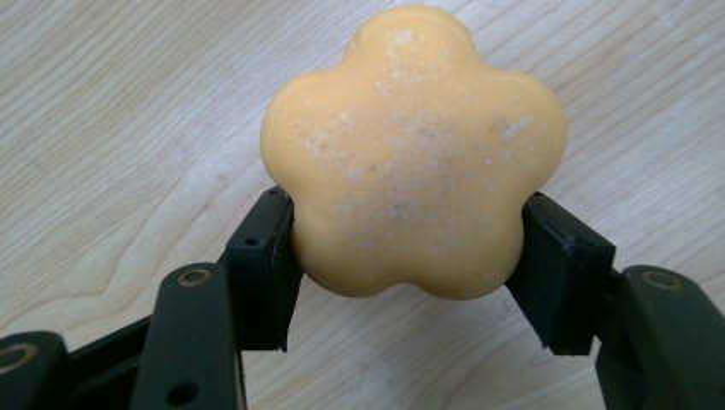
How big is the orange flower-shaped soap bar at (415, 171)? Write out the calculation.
Real size ≈ 5.2 cm
Opposite edges: (291, 80), (521, 250)
Size in pixels = sqrt((521 - 291)^2 + (250 - 80)^2) = 286 px
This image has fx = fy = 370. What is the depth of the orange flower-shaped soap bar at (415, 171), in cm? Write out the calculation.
Depth = focal length * real size / size in pixels = 370 * 5.2 / 286 = 6.7 cm
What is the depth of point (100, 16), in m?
0.124
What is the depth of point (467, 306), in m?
0.135
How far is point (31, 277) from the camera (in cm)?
14.6
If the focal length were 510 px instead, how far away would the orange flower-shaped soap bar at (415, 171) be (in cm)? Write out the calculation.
Depth = focal length * real size / size in pixels = 510 * 5.2 / 286 = 9.3 cm
